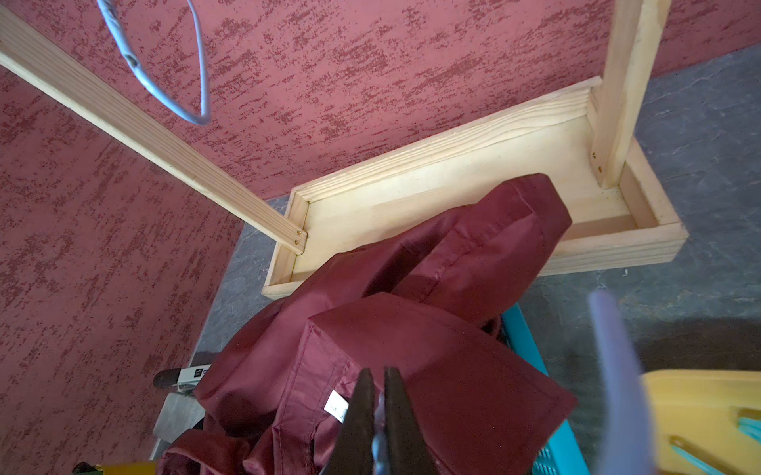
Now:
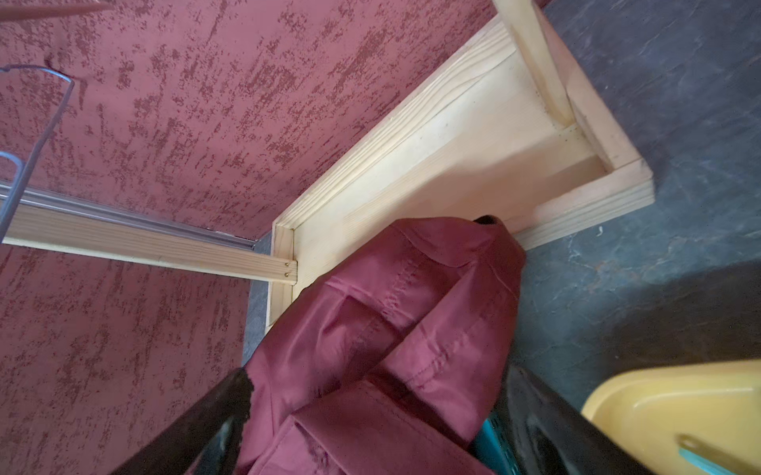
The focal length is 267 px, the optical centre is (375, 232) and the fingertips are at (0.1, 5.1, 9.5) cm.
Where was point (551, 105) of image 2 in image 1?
[609, 166]
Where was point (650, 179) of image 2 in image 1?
[685, 239]
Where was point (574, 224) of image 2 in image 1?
[610, 260]
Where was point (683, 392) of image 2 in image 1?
[679, 403]
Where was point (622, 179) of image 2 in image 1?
[663, 233]
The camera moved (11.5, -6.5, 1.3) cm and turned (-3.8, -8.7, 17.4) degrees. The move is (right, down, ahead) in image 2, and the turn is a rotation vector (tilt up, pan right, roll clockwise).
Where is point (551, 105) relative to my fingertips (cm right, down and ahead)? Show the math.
Match in image 1: (609, 166)
Lens distortion: small
Without the rotation = (609, 166) rotated by (3.8, 8.7, -17.4) degrees = (659, 47)
Disparity in x = 659 - 551 = 108 px
Pixels from centre = 659 - 375 = 284 px
Depth = (focal length · move right - pixels from centre · move ahead) / disparity = (267 · 11.5 - 284 · 1.3) / 108 = (3070.5 - 369.2) / 108 = 2701.3 / 108 = 25.0 cm
Right of the camera ≈ 16.5 cm
Down from the camera ≈ -11.1 cm
From the fingertips = (right, down, depth) - fingertips = (16.5, -11.1, 25.0) - (0.1, 5.1, 9.5) = (16.4, -16.2, 15.5) cm
Would closing now pinch that exact spot? no
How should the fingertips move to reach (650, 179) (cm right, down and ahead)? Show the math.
Match in image 1: (685, 239)
Lens distortion: small
Without the rotation = (685, 239) rotated by (3.8, 8.7, -17.4) degrees = (788, 98)
Disparity in x = 788 - 650 = 138 px
Pixels from centre = 788 - 375 = 413 px
Depth = (focal length · move right - pixels from centre · move ahead) / disparity = (267 · 11.5 - 413 · 1.3) / 138 = (3070.5 - 536.9) / 138 = 2533.6 / 138 = 18.4 cm
Right of the camera ≈ 19.0 cm
Down from the camera ≈ -3.4 cm
From the fingertips = (right, down, depth) - fingertips = (19.0, -3.4, 18.4) - (0.1, 5.1, 9.5) = (18.9, -8.5, 8.9) cm
Would closing now pinch that exact spot? no
